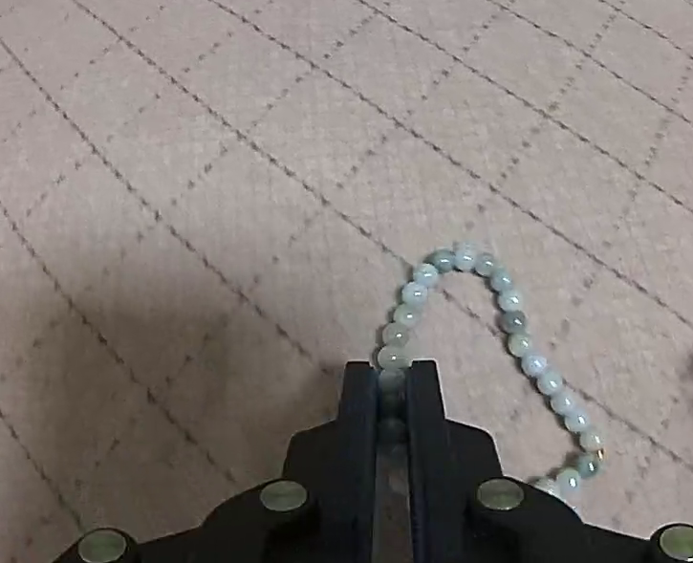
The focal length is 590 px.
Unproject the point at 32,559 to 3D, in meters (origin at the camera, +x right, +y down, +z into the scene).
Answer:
(-0.073, 0.065, 0.111)

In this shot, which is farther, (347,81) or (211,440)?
(347,81)

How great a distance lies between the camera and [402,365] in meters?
0.133

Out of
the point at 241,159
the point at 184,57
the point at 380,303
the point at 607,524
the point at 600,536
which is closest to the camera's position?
the point at 600,536

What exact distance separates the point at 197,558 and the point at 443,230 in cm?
10.3

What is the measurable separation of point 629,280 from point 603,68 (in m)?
0.079

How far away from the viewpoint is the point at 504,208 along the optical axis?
0.495ft

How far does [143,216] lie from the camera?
0.501 feet

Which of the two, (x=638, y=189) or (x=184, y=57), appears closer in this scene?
(x=638, y=189)

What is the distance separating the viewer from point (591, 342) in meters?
0.133

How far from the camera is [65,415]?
128mm

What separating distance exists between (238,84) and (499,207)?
88mm

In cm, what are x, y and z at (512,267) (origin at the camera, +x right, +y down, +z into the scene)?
(4.2, -0.3, 14.3)

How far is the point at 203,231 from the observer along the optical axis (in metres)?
0.150

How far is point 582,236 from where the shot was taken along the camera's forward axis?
0.480 feet

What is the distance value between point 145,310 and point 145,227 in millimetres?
24

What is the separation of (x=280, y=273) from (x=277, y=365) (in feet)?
0.077

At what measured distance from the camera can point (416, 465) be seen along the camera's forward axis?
0.290ft

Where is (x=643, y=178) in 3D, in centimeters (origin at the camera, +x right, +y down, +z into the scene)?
(8.6, -2.9, 15.4)

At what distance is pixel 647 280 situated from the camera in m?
0.139

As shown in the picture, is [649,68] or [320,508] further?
[649,68]

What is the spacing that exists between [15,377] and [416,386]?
100mm

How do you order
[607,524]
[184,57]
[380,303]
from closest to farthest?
[607,524], [380,303], [184,57]
